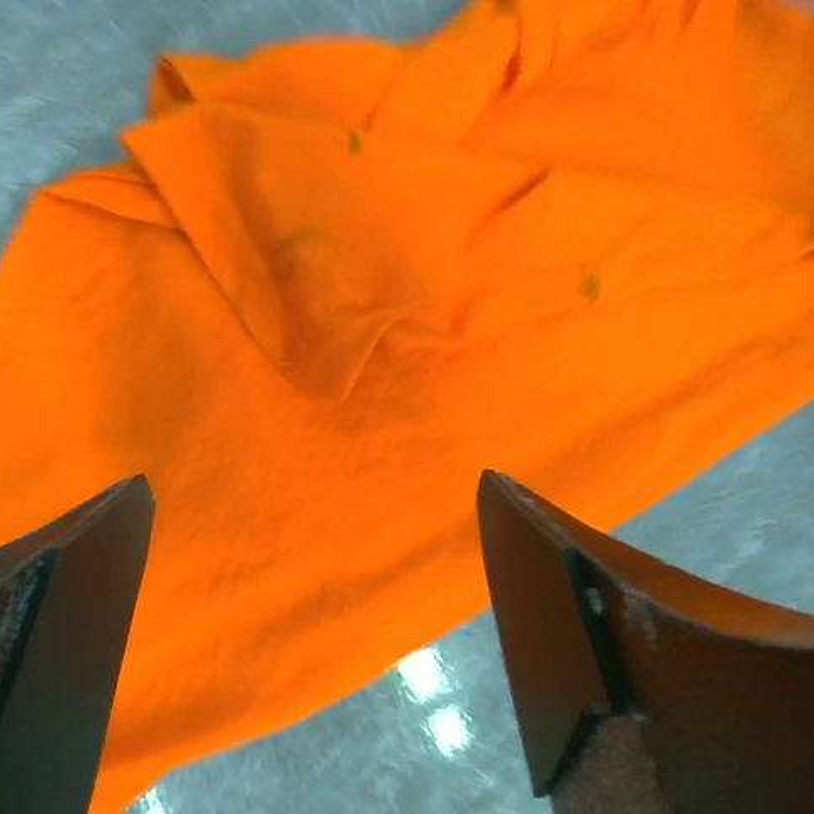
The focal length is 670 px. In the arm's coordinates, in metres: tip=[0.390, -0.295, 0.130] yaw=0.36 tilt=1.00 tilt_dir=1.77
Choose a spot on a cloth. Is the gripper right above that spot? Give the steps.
Cloth: pixel (535, 241)
Where the gripper would land: (247, 487)
Offset right in the picture ≈ 0.125 m
Offset up in the picture ≈ 0.106 m
Picture right, in the arm's axes = (cos(yaw), sin(yaw)) = (cos(0.36), sin(0.36)) = (0.936, 0.352)
Picture up, in the arm's axes = (-sin(yaw), cos(yaw)) = (-0.352, 0.936)
Move = offset right × picture right + offset up × picture up = 0.125 × (0.936, 0.352) + 0.106 × (-0.352, 0.936) = (0.080, 0.143) m
New position = tip + move = (0.390, -0.295) + (0.080, 0.143) = (0.470, -0.152) m
Distance to move = √(0.080² + 0.143²) = 0.164 m
Lined up (within 0.02 m)? 0.164 ≥ 0.02, so no
